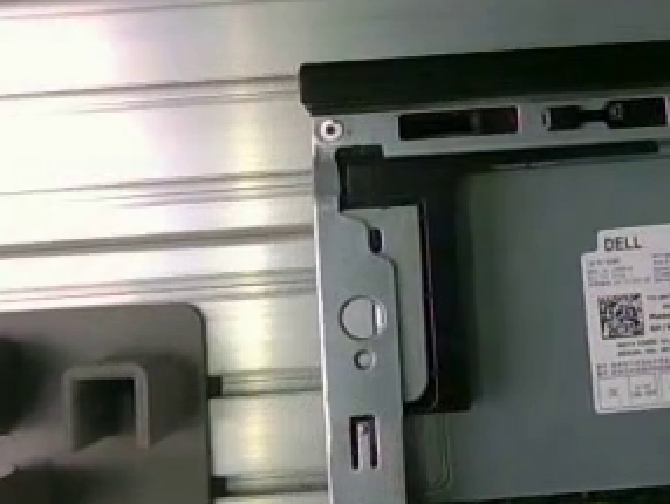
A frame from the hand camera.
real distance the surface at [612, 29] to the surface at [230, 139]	0.162 metres.
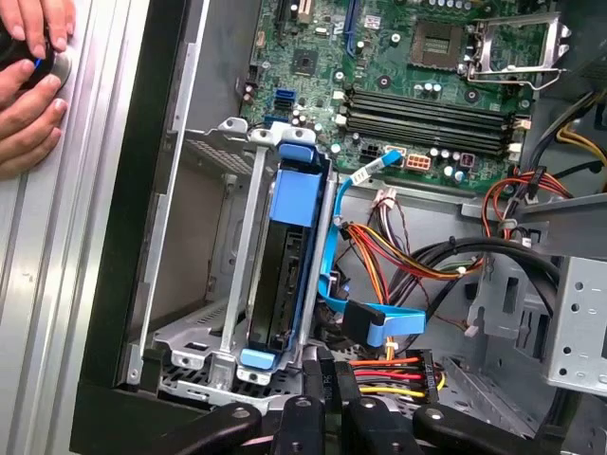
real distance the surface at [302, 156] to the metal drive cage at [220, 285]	0.201 metres.
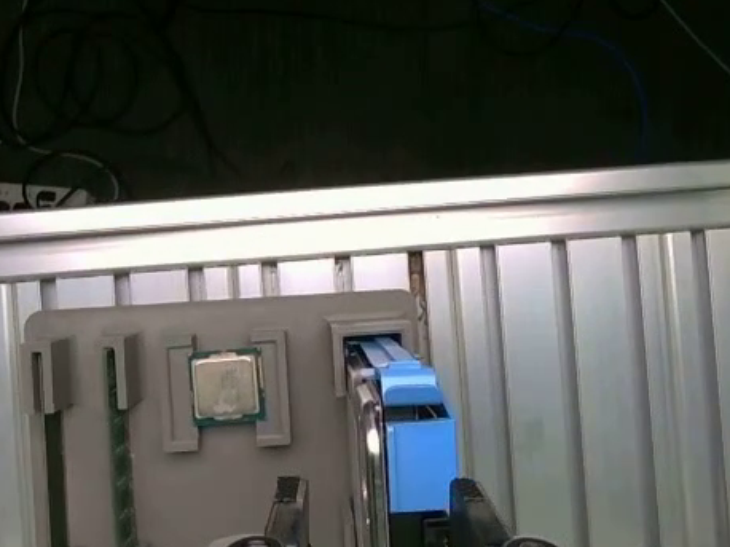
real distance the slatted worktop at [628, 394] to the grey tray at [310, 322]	0.181 metres.
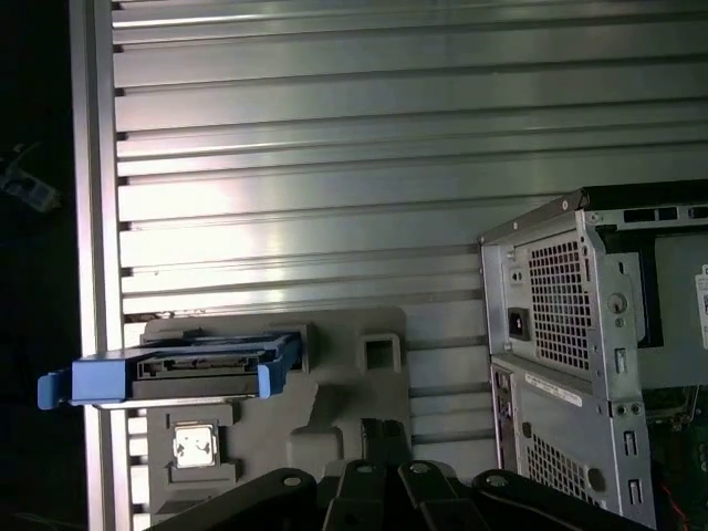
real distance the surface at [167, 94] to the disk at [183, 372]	0.275 metres.
